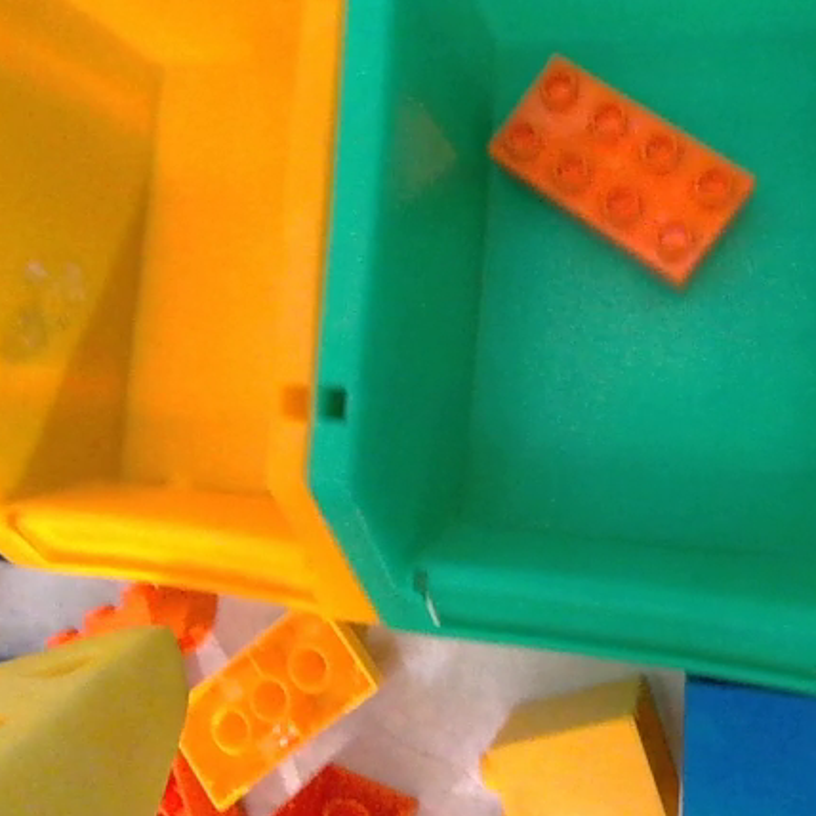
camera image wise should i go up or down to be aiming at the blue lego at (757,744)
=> Down.
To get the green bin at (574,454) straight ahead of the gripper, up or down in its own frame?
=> Down.
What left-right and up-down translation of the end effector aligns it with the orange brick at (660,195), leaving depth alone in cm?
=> Right 4.0 cm / up 3.1 cm.
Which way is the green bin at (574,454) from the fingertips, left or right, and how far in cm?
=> Right 2.1 cm.
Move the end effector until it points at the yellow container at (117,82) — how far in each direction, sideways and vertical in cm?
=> Left 12.2 cm / up 5.3 cm.
